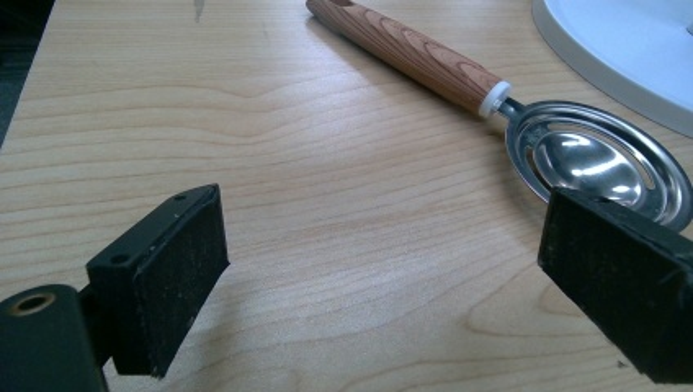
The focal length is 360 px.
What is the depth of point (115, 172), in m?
0.129
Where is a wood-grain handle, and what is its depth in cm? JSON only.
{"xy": [417, 54], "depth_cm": 16.7}
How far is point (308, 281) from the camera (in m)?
0.114
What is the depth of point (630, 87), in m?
0.185
